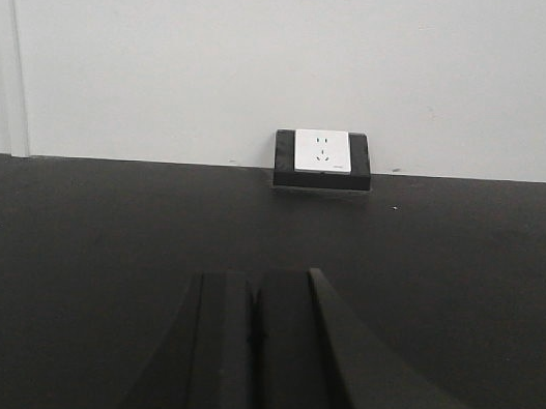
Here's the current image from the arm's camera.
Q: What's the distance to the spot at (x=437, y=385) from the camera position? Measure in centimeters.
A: 39.5 centimeters
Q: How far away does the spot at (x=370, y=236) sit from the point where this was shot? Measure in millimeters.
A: 636 millimeters
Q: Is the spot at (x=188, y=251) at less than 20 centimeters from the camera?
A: nope
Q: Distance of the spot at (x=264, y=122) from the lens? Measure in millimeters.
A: 837 millimeters
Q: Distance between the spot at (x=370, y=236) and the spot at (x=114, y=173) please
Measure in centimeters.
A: 41.1 centimeters
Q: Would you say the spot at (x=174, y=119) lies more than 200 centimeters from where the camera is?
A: nope
